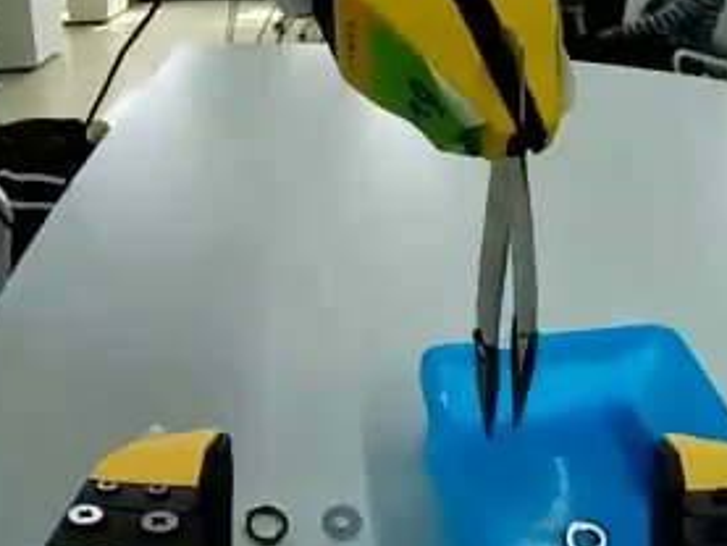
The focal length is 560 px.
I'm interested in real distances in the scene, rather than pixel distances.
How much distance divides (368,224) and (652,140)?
0.360 metres

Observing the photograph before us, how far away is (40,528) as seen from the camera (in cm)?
18.9

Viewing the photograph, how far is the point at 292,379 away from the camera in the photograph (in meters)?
0.272

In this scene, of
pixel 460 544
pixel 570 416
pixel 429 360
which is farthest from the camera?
pixel 570 416

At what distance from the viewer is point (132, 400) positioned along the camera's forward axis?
25.2cm

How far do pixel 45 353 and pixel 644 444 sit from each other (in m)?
0.309

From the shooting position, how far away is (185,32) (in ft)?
10.677

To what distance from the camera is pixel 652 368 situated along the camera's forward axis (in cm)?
23.4

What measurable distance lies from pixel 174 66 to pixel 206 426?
0.531 metres

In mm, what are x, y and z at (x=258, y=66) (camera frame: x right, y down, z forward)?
(-134, -247, 640)

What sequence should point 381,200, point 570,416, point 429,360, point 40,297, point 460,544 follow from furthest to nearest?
point 381,200 > point 40,297 > point 570,416 > point 429,360 > point 460,544

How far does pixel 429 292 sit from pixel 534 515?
152mm

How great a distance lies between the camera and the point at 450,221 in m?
0.388

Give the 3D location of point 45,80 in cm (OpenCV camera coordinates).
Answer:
(-181.0, -97.7, 259.2)

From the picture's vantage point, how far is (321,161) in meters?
0.451

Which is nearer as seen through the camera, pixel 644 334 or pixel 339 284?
pixel 644 334

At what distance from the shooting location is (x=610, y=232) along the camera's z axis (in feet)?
1.263

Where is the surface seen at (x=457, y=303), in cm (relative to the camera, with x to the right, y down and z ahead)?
(5.5, 1.8, 32.1)

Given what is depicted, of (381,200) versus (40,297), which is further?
(381,200)

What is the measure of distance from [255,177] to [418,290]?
172mm

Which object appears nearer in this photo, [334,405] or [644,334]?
[644,334]

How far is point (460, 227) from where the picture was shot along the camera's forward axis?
38.5 centimetres

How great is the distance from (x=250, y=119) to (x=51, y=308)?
0.287 metres
